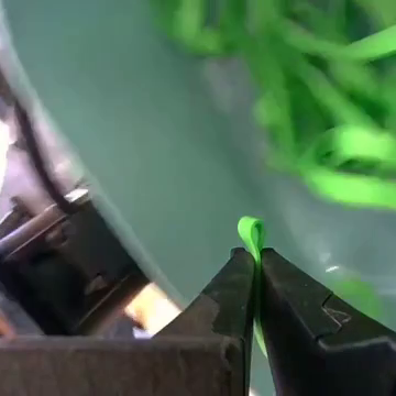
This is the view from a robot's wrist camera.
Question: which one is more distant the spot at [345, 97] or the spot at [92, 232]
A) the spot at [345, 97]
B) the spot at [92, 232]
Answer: B)

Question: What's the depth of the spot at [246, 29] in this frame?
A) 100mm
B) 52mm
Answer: A)

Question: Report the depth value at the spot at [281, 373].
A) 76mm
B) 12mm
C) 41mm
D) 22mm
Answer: A)

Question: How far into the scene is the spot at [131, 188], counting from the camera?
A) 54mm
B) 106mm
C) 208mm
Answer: B)

